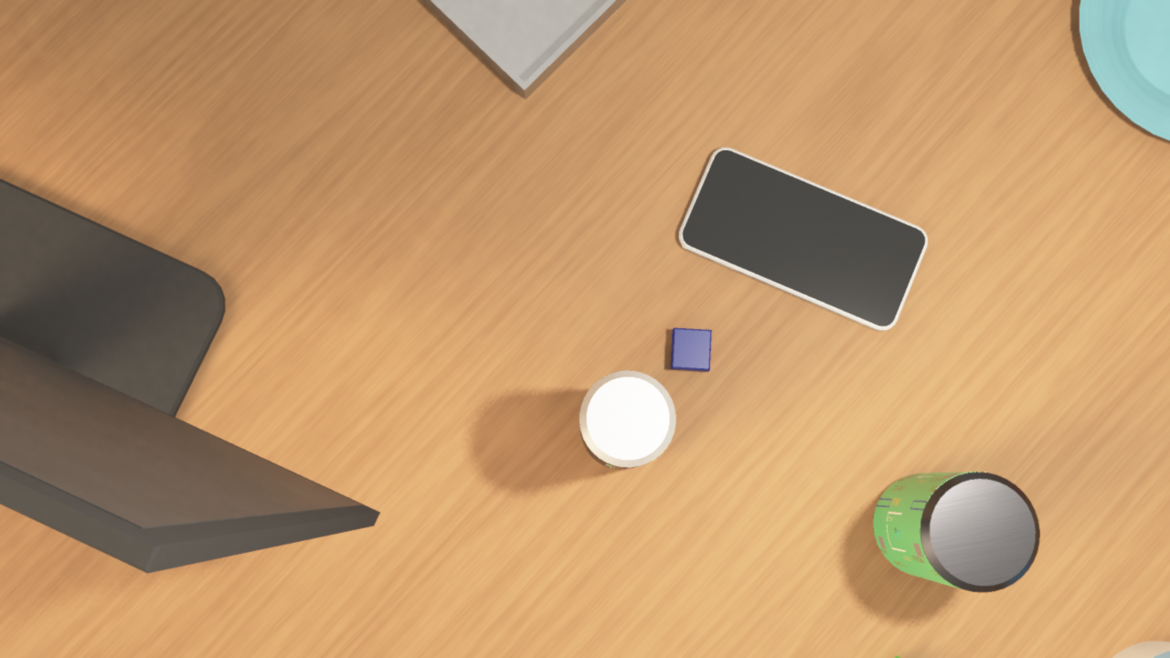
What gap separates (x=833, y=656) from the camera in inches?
31.18

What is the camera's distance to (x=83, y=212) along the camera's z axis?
82.8cm

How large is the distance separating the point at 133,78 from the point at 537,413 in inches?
13.98

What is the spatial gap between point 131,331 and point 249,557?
0.166 metres

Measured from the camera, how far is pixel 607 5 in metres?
0.824

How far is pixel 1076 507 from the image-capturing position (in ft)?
2.636

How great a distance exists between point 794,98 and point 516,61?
0.620 feet

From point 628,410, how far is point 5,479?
1.301 feet

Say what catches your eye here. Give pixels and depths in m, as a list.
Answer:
- phone (803, 238): 0.817 m
- block (691, 349): 0.803 m

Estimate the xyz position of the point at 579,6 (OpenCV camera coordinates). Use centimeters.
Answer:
(-0.3, -21.8, 84.2)

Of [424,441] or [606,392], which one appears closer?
[606,392]

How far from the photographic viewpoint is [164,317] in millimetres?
809

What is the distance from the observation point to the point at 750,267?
2.672 ft

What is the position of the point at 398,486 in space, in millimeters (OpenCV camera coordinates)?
(-121, 102, 805)

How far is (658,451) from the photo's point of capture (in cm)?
67.6

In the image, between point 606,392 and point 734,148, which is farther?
point 734,148

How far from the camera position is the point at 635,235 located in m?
0.825
